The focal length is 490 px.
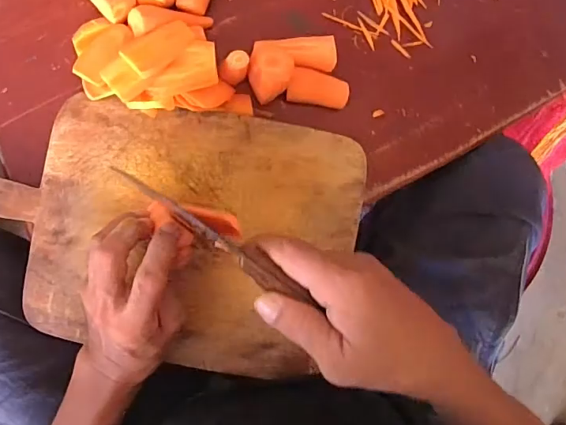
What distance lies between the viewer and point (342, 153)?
0.445m

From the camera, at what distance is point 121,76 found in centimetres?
39.5

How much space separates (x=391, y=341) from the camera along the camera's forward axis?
0.281m

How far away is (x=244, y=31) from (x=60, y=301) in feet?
1.040

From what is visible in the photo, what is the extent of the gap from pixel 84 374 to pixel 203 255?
5.76 inches

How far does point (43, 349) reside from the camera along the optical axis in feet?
1.279

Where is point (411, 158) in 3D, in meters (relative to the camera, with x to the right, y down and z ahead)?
(0.136, -0.054, 0.492)

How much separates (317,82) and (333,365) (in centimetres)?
27.1

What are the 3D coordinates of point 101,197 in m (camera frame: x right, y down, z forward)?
(-0.162, -0.013, 0.412)

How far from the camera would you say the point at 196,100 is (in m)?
0.406

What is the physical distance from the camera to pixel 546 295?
1.013 metres

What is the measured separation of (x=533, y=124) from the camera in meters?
0.654

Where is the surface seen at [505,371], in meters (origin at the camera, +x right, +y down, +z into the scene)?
(0.523, 0.349, 0.975)

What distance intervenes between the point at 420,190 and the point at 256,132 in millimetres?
244

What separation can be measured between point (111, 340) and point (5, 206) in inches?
7.05

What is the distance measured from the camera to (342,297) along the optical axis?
0.915 feet

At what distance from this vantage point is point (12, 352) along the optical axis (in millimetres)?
379

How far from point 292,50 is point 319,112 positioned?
0.217 feet
